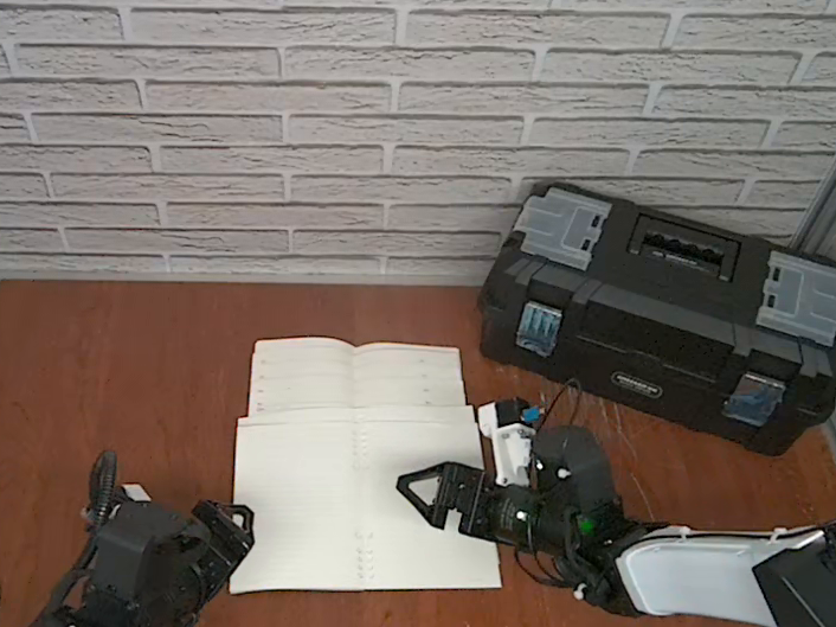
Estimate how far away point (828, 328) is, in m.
0.94
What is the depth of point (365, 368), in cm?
113.2
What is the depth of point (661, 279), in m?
1.00
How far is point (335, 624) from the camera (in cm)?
92.1
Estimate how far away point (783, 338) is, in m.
0.94
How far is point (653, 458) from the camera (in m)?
1.06
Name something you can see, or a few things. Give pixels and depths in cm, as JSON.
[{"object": "black grey toolbox", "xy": [724, 336], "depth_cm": 95.7}]
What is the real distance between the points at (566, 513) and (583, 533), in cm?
2.6
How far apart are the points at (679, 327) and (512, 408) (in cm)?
23.2
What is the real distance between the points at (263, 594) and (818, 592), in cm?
57.6
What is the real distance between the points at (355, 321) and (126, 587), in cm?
60.6
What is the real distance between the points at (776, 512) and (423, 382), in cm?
44.0
